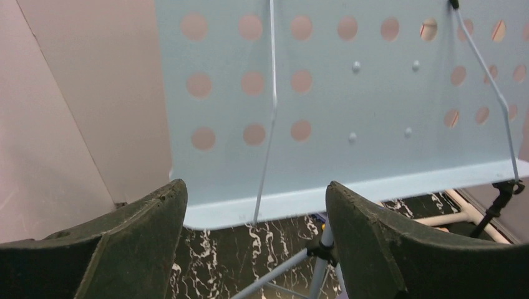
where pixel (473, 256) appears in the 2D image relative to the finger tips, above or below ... Below.
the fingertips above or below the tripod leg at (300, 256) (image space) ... Above.
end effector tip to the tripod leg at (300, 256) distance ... 36 centimetres.
